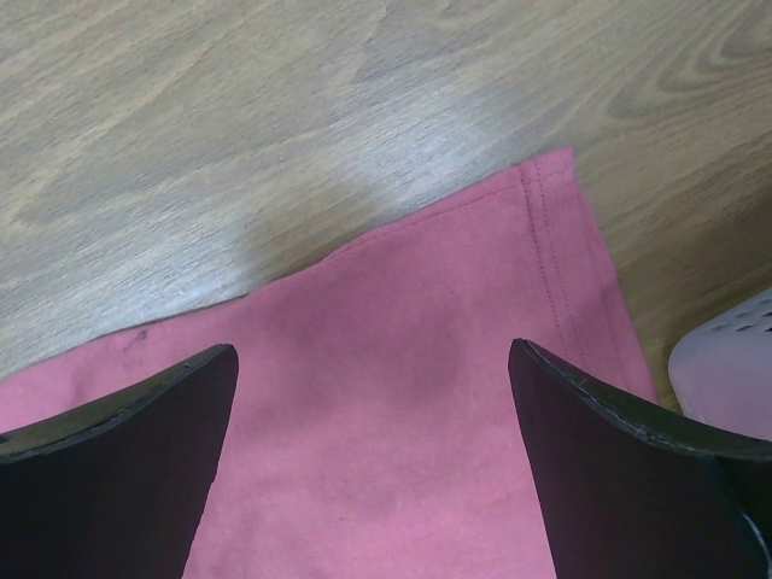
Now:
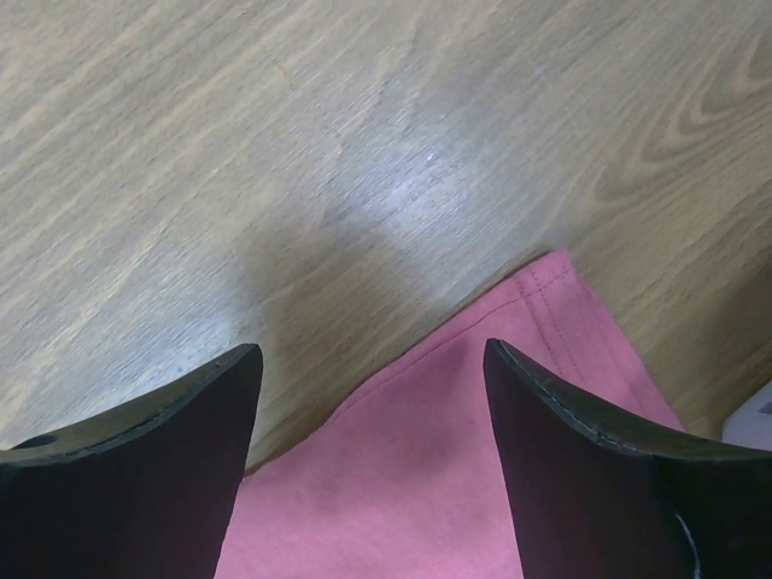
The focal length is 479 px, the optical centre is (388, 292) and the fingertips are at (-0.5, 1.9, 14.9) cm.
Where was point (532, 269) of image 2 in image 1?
[536, 160]
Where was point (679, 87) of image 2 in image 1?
[705, 26]
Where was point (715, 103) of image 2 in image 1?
[735, 48]
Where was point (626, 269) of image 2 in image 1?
[620, 185]
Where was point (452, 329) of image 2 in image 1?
[453, 202]
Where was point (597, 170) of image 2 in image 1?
[614, 87]
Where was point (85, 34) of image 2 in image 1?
out of view
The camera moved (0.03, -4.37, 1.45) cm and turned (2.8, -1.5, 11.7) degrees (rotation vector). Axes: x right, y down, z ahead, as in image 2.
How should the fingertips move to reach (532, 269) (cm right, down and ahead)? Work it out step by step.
In image 1: (536, 160)
Lens distortion: small
Without the rotation = (536, 160) rotated by (-2.8, 1.5, -11.7) degrees = (520, 156)
Parallax in y = 156 - 269 = -113 px
Pixels from centre = 156 - 292 = -136 px
Depth = (focal length × move down - pixels from centre × move ahead) / parallax = (479 × (-4.37) - (-136) × 1.45) / (-113) = (-2093.23 - (-197.2)) / (-113) = -1896.03 / (-113) = 16.8 cm
Right of the camera = (x - centre x) × depth / focal length = (532 - 388) × 16.8 / 479 = 5.1 cm
Down from the camera = (y - centre y) × depth / focal length = (269 - 292) × 16.8 / 479 = -0.8 cm
From the fingertips = (right, down, depth) - fingertips = (5.1, -0.8, 16.8) - (-0.5, 1.9, 14.9) = (5.6, -2.7, 1.9) cm
Is that point where the fingertips would close? no
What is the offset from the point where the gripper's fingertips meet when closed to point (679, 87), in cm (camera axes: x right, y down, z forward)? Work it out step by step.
In image 1: (705, 26)
Lens distortion: small
Without the rotation = (705, 26) rotated by (-2.8, 1.5, -11.7) degrees = (656, -7)
Parallax in y = -7 - 87 = -94 px
Pixels from centre = -7 - 292 = -299 px
Depth = (focal length × move down - pixels from centre × move ahead) / parallax = (479 × (-4.37) - (-299) × 1.45) / (-94) = (-2093.23 - (-433.55)) / (-94) = -1659.68 / (-94) = 17.7 cm
Right of the camera ≈ 10.9 cm
Down from the camera ≈ -7.7 cm
From the fingertips = (right, down, depth) - fingertips = (10.9, -7.7, 17.7) - (-0.5, 1.9, 14.9) = (11.4, -9.6, 2.8) cm
Is that point where the fingertips would close? no
